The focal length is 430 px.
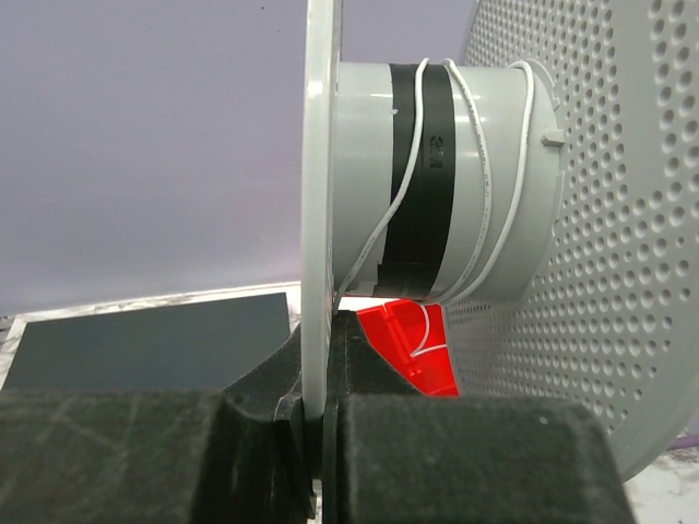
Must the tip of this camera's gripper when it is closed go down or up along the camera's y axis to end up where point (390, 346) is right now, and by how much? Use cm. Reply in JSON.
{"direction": "down", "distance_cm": 11.3}

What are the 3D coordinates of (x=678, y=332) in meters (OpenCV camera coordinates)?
(0.060, 0.012, 0.078)

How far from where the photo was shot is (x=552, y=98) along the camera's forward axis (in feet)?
0.384

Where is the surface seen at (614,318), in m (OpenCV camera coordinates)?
(0.058, 0.011, 0.094)

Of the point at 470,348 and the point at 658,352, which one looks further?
the point at 470,348

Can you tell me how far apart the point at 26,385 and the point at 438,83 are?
775 millimetres

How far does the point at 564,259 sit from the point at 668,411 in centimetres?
4.4

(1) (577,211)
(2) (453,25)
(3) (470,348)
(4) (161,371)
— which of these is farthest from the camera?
(4) (161,371)

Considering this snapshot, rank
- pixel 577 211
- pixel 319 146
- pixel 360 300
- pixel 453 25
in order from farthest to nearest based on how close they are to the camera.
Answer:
pixel 360 300, pixel 453 25, pixel 577 211, pixel 319 146

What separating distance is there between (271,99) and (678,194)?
1.911ft

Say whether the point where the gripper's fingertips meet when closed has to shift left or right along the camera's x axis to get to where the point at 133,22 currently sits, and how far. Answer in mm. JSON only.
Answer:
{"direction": "left", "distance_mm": 250}

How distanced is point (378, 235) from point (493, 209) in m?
0.032

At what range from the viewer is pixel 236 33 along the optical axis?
52.3 cm

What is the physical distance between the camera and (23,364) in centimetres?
66.9

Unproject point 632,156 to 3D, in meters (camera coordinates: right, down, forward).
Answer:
(0.059, -0.023, 0.090)

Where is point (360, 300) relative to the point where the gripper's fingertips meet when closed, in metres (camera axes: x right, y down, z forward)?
(0.023, 0.047, 0.692)

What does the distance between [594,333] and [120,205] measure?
2.372 ft

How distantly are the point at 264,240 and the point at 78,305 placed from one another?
1.273ft

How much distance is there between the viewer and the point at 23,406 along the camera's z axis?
3.4cm

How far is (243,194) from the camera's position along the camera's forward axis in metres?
0.701

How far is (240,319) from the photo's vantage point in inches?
29.34

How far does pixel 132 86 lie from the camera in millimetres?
546

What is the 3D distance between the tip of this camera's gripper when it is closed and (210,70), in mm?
517

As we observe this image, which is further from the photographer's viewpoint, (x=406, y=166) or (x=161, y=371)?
(x=161, y=371)

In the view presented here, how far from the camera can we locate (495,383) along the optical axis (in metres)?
0.154

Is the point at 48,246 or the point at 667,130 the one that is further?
the point at 48,246

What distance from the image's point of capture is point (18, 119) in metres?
0.550
